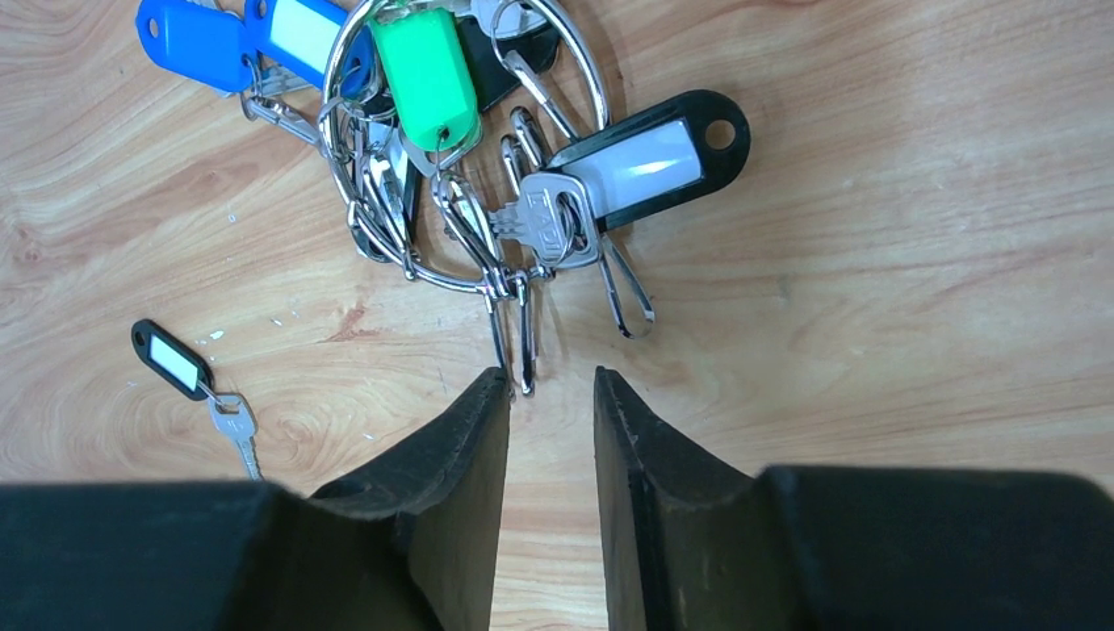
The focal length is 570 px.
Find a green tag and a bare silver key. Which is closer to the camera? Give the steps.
Green tag: pixel (415, 40), depth ≈ 13.7 cm
Bare silver key: pixel (230, 410), depth ≈ 23.7 cm
Compare the depths: 13.7 < 23.7
Closer: green tag
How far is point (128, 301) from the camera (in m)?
0.244
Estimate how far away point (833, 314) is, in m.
0.130
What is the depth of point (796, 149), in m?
0.122
